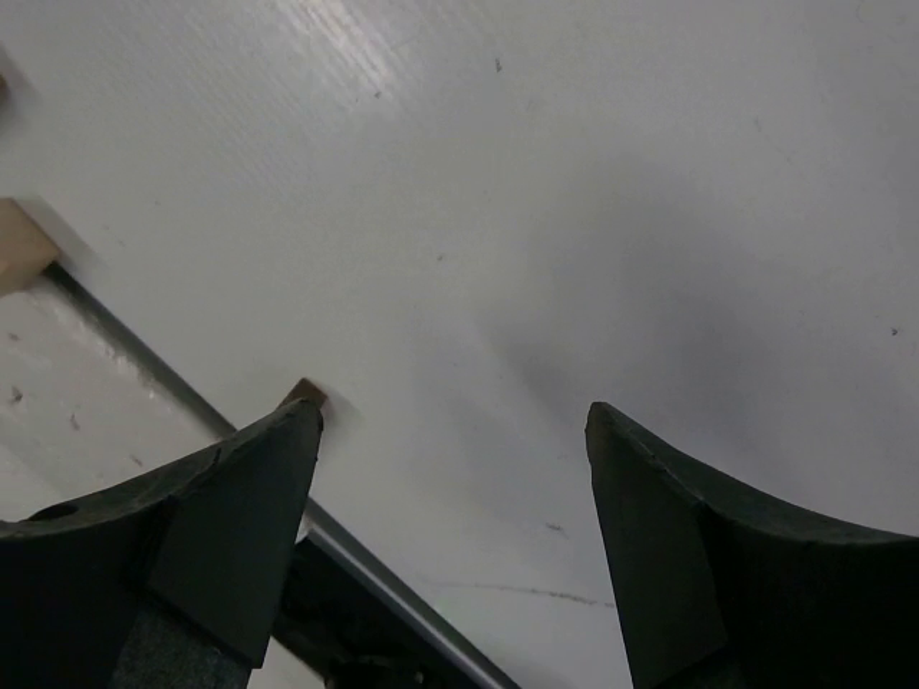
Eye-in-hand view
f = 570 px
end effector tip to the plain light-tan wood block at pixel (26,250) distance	7.7 inches.
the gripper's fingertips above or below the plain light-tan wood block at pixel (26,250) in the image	Below.
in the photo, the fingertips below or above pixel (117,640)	Above.
